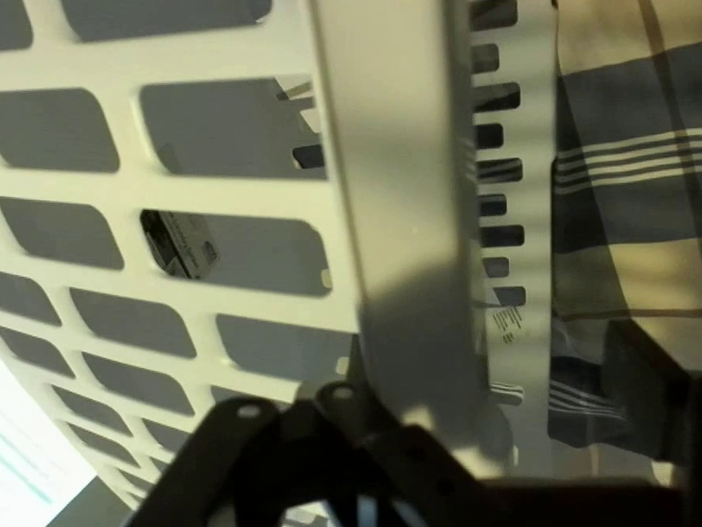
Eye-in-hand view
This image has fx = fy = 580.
what's the gap in depth from point (234, 513) to point (609, 180)

roughly 39.3 cm

what's the gap in depth from point (682, 430) to point (570, 160)

roughly 37.8 cm

what's the gap in depth from point (412, 448) to point (566, 217)

roughly 44.6 cm

At what distance from the camera does point (369, 344) appear?

roughly 13.5 cm

Work out how far point (412, 448) is from point (566, 217).

roughly 49.2 cm

Based on this photo, what's the distance between point (609, 180) and point (570, 160)?

roughly 3.7 cm

Using depth, how far is point (682, 430) from point (369, 344)?

roughly 7.2 cm

